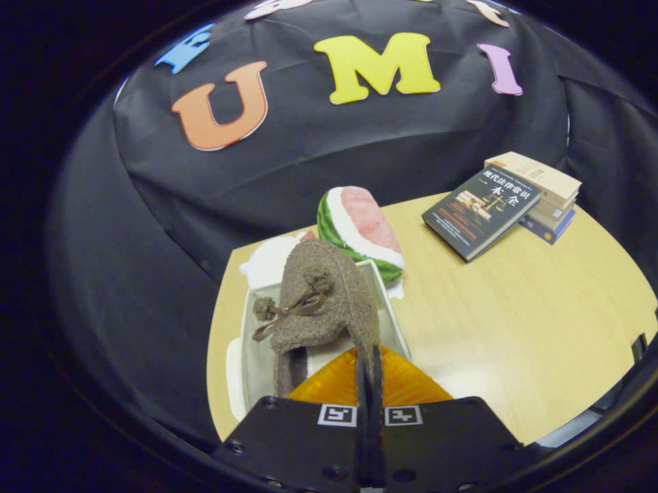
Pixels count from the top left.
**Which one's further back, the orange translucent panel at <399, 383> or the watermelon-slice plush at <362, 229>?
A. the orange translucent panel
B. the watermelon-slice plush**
B

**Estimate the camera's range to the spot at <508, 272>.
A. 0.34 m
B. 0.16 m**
A

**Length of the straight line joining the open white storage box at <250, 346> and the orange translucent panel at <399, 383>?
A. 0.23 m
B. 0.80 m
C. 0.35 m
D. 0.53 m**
A

